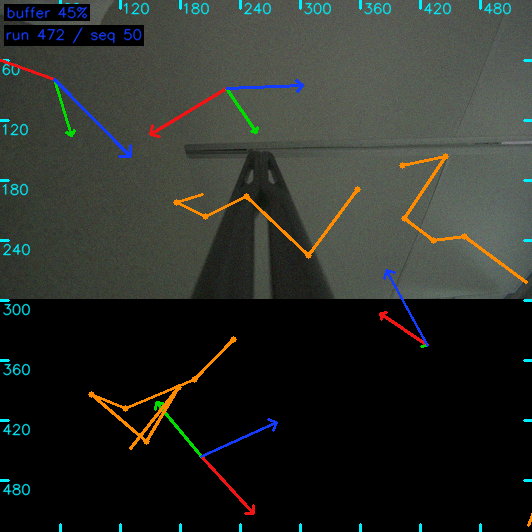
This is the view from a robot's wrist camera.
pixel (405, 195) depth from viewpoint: 88.2 cm
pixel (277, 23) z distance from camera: 59.4 cm
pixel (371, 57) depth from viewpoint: 65.2 cm
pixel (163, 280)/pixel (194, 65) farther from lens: pixel (194, 65)
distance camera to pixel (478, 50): 64.8 cm
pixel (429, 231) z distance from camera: 96.7 cm
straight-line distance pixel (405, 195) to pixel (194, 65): 99.1 cm
